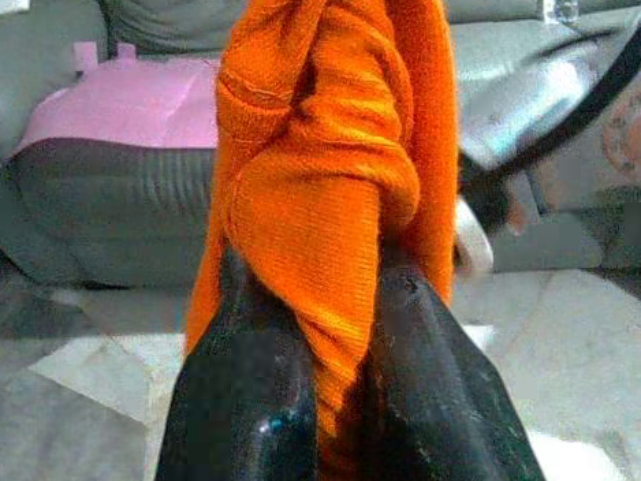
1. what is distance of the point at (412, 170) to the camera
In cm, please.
approximately 7.3 centimetres
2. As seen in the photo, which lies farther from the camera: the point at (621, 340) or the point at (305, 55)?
the point at (621, 340)
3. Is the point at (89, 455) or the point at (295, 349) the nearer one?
the point at (295, 349)
